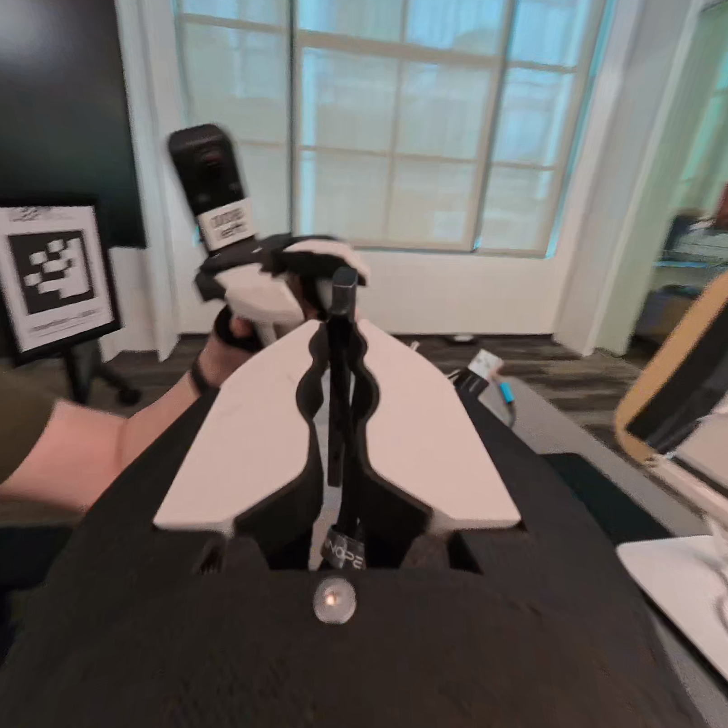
From where the picture was taken, the spot at (x=98, y=335) is about 0.80 m away.
The spot at (x=661, y=608) lies at roughly 0.40 m from the camera.
The distance from the camera to the spot at (x=186, y=87) exceeds that to the spot at (x=126, y=393) by 0.38 m.
The range from the camera to the spot at (x=387, y=96) is 2.55 m.
The camera is separated from the spot at (x=457, y=309) by 3.27 m.
Relative to the camera, the spot at (x=542, y=265) sits at a depth of 3.28 m.
